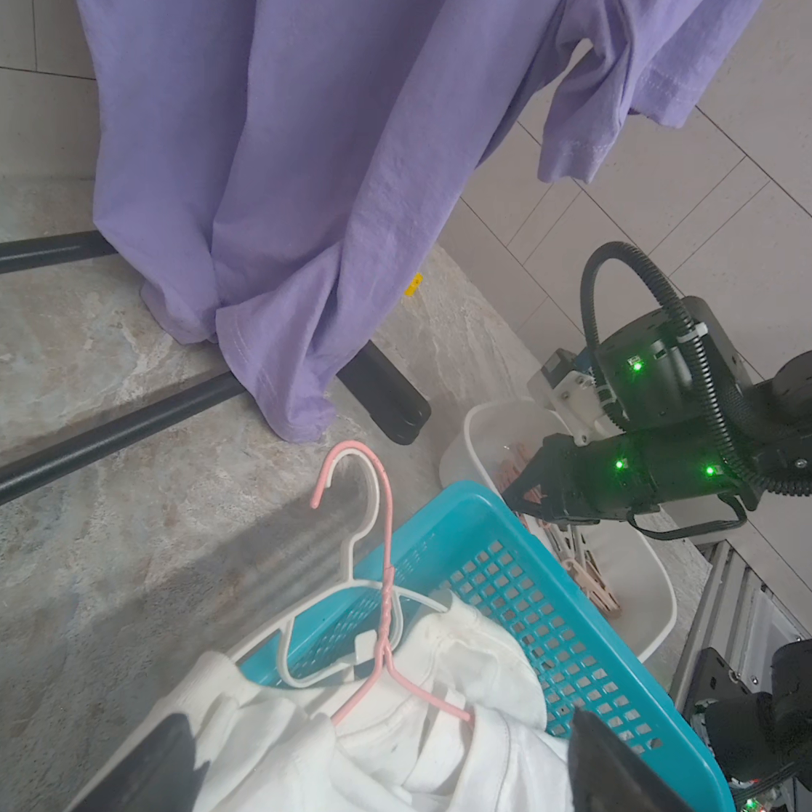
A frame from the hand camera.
Toward the crumpled white t-shirt near (279, 777): does the teal basket near (507, 598) go closer to the camera or farther from the camera?
Answer:
Closer.
keeping the gripper still, which horizontal direction in the frame should the crumpled white t-shirt near (279, 777) go to line up with it?
Answer:
Right.
If the teal basket near (507, 598) were slid to the crumpled white t-shirt near (279, 777), which way would it move in the image, down or up?
Answer:
Down.
Looking at this image, is the crumpled white t-shirt near (279, 777) placed to the right or the left of the teal basket near (507, 598)?
Answer:
Left.
